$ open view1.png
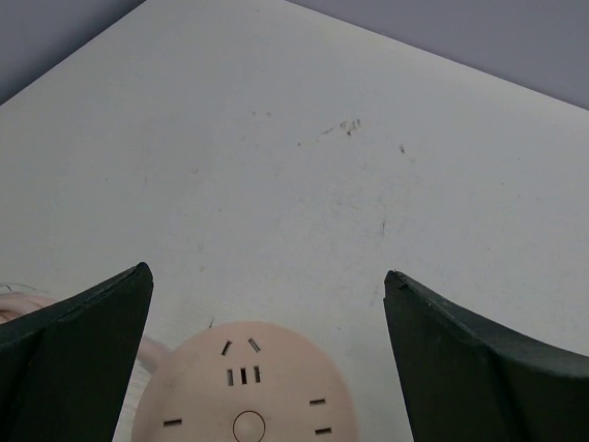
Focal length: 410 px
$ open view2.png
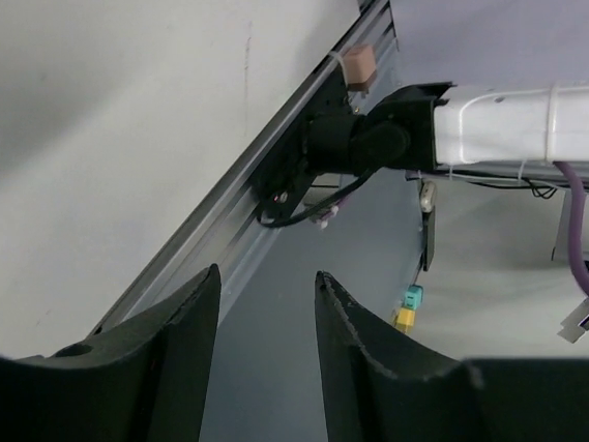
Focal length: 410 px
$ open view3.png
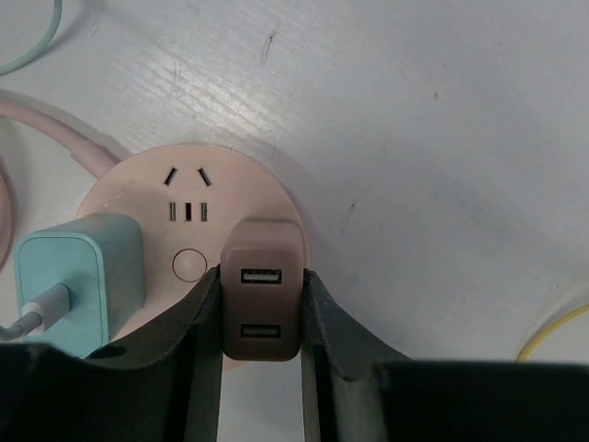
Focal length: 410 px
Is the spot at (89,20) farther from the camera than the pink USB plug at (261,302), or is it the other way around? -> the spot at (89,20)
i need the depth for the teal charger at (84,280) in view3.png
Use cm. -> about 13.7 centimetres
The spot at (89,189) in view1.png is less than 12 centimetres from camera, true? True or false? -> false
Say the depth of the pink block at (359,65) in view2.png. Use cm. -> about 48.8 centimetres
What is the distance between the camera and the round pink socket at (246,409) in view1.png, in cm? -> about 18.0 centimetres
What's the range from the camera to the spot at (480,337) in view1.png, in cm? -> about 8.7 centimetres
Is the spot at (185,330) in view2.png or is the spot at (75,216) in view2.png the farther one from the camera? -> the spot at (75,216) in view2.png
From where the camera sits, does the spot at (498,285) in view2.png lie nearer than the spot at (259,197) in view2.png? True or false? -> false
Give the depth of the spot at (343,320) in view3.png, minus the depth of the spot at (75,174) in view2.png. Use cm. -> -14.6 centimetres
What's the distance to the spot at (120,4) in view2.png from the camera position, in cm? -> about 25.5 centimetres
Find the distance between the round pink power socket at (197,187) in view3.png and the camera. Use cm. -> about 17.5 centimetres
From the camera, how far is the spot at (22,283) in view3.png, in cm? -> about 13.6 centimetres
